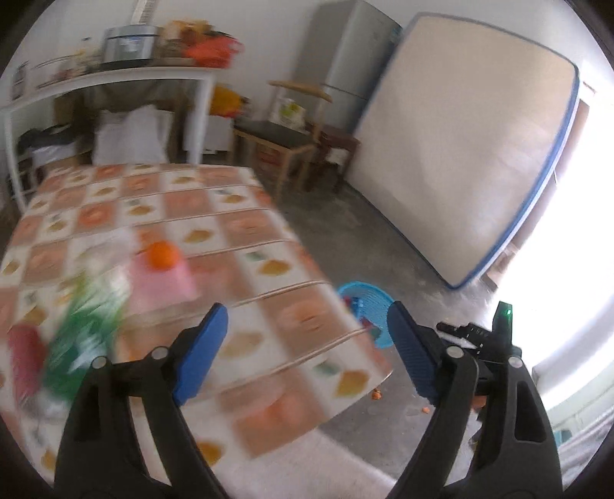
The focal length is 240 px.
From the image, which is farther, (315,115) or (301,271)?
(315,115)

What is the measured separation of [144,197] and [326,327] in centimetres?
41.7

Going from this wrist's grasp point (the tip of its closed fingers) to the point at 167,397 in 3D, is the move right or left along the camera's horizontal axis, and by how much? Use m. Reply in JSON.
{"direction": "left", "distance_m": 0.044}

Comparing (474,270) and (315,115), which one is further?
(315,115)

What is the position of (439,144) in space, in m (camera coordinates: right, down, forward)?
(0.861, -0.657, 1.279)

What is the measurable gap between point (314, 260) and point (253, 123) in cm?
90.0

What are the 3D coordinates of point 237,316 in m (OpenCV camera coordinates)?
(-0.087, 0.087, 0.272)

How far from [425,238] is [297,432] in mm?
1501

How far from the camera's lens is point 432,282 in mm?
1281

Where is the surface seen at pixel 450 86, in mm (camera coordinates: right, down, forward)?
(966, -1078, 1117)

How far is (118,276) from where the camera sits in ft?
0.56

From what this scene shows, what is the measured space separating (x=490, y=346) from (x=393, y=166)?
1564mm

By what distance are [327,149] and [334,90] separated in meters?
0.69

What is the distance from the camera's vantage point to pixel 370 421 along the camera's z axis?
0.59 metres

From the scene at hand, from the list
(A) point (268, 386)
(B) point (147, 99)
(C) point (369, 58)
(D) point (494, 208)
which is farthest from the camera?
(C) point (369, 58)

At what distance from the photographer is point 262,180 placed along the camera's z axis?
5.107ft

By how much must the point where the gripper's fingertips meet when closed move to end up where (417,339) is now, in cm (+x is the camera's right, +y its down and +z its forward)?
(4.4, 0.3, -4.8)

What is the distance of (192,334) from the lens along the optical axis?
8.5 cm

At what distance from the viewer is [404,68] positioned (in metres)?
1.38

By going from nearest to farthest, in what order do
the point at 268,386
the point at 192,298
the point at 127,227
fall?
the point at 268,386 < the point at 192,298 < the point at 127,227

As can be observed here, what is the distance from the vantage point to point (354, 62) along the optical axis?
1501 millimetres

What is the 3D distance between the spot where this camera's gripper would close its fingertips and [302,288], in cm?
21.1

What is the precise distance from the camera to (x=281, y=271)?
353mm

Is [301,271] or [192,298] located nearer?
[192,298]

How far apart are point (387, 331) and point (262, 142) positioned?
103.6cm

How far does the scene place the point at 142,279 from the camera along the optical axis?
0.746 ft

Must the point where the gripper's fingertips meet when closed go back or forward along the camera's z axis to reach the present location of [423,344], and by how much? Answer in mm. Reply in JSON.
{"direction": "back", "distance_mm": 51}
